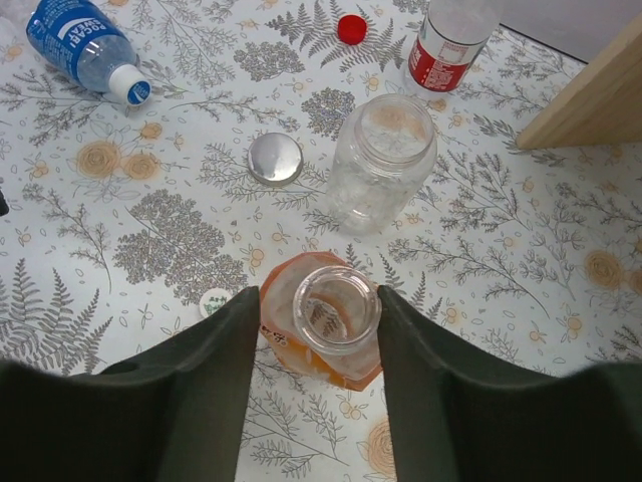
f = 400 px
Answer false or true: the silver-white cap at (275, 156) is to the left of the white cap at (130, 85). False
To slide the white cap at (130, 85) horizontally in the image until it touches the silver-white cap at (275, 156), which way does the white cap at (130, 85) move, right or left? Right
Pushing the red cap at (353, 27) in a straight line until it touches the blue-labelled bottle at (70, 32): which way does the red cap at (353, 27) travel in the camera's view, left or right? Left
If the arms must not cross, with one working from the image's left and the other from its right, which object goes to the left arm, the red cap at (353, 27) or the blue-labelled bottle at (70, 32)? The blue-labelled bottle
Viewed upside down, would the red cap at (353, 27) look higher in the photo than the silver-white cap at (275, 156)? No
